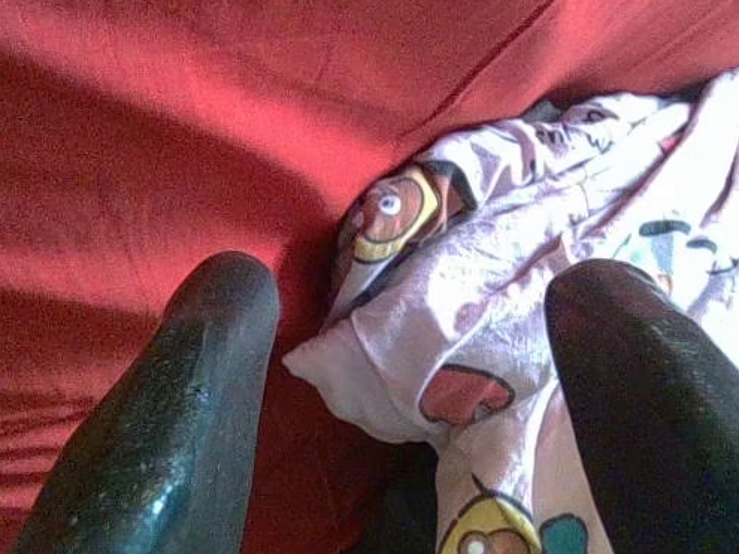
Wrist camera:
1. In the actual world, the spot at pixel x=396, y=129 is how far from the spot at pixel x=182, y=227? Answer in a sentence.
A straight line from the spot at pixel x=396, y=129 to the spot at pixel x=182, y=227 would be 0.108 m long.
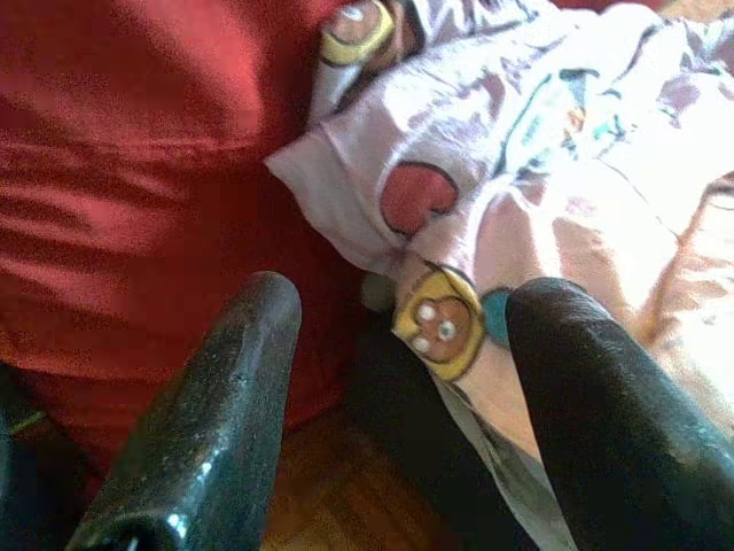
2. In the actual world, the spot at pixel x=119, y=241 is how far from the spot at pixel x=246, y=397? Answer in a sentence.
A straight line from the spot at pixel x=119, y=241 to the spot at pixel x=246, y=397 would be 0.328 m long.
